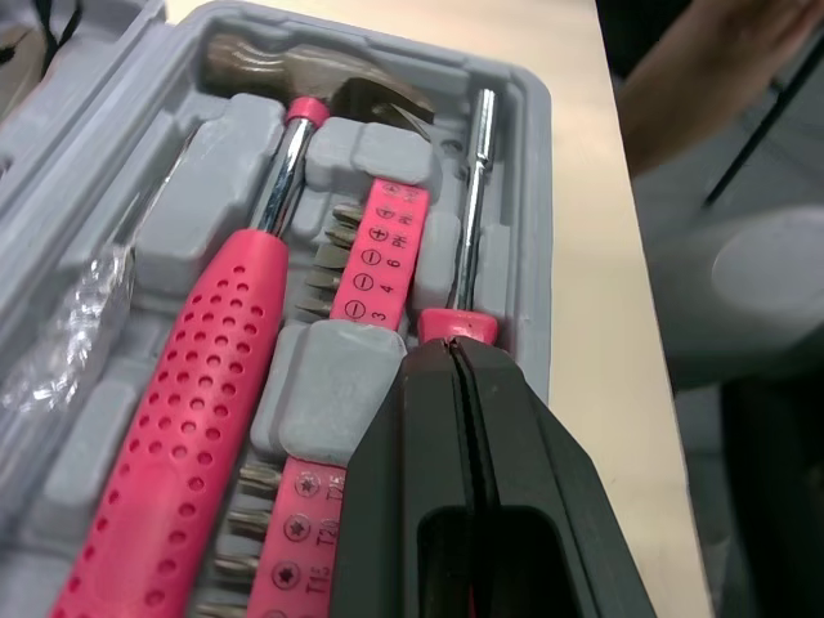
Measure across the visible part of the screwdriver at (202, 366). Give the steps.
Actual span: about 2.0 cm
Edges: (163, 350), (259, 390)
Span in pixels = sqrt((259 - 163)^2 + (390 - 350)^2) = 104 px
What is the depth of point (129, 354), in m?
0.109
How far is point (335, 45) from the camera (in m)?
0.162
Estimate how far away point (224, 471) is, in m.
0.094
